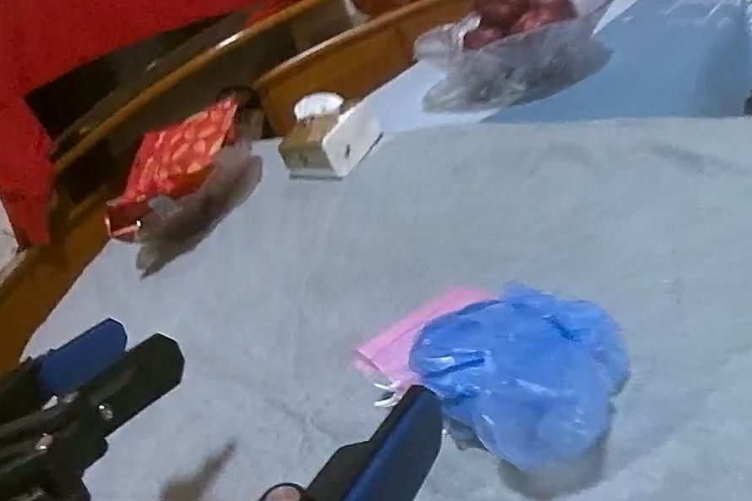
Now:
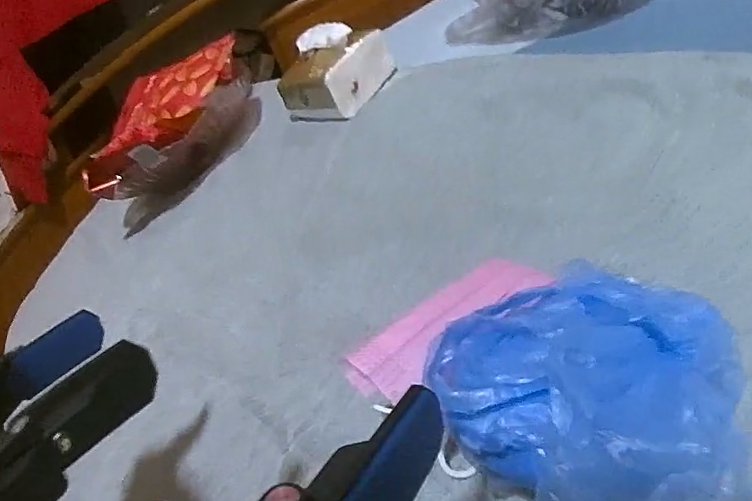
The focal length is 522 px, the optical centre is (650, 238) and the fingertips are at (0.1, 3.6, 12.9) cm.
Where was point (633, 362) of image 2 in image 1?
[542, 341]
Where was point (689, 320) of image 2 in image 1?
[583, 317]
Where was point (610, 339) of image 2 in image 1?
[527, 326]
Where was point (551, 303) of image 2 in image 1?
[491, 305]
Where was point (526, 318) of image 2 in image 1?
[474, 315]
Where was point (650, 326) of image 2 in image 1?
[556, 320]
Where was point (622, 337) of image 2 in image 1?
[536, 325]
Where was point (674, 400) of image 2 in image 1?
[567, 365]
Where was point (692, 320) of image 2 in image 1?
[585, 317]
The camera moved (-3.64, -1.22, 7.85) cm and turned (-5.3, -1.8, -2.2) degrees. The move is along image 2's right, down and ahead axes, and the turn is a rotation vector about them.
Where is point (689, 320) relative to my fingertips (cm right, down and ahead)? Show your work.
Match in image 1: (583, 317)
Lens distortion: small
Corrected for the turn = (583, 317) rotated by (5.3, 1.8, 2.2) degrees = (598, 266)
Disparity in x = 598 − 689 = -91 px
Pixels from centre = 598 − 650 = -52 px
Depth = (focal length × move right − pixels from centre × move ahead) ÷ disparity = (522 × (-3.64) − (-52) × 7.85) ÷ (-91) = (-1900.08 − (-408.2)) ÷ (-91) = -1491.88 ÷ (-91) = 16.4 cm
Right of the camera = (x − centre x) × depth ÷ focal length = (689 − 650) × 16.4 ÷ 522 = 1.2 cm
Down from the camera = (y − centre y) × depth ÷ focal length = (320 − 238) × 16.4 ÷ 522 = 2.6 cm
From the fingertips = (right, down, depth) − fingertips = (1.2, 2.6, 16.4) − (0.1, 3.6, 12.9) = (1.1, -1.0, 3.5) cm
Would the fingertips close on that exact spot? no
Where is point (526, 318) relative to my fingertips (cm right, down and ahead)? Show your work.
Match in image 1: (474, 315)
Lens distortion: small
Corrected for the turn = (474, 315) rotated by (5.3, 1.8, 2.2) degrees = (492, 259)
Disparity in y = 259 − 318 = -59 px
Pixels from centre = 259 − 238 = 21 px
Depth = (focal length × move down − pixels from centre × move ahead) ÷ disparity = (522 × (-1.22) − 21 × 7.85) ÷ (-59) = (-636.84 − 164.85) ÷ (-59) = -801.69 ÷ (-59) = 13.6 cm
Right of the camera = (x − centre x) × depth ÷ focal length = (526 − 650) × 13.6 ÷ 522 = -3.2 cm
Down from the camera = (y − centre y) × depth ÷ focal length = (318 − 238) × 13.6 ÷ 522 = 2.1 cm
From the fingertips = (right, down, depth) − fingertips = (-3.2, 2.1, 13.6) − (0.1, 3.6, 12.9) = (-3.3, -1.5, 0.7) cm
Would the fingertips close on that exact spot? maybe
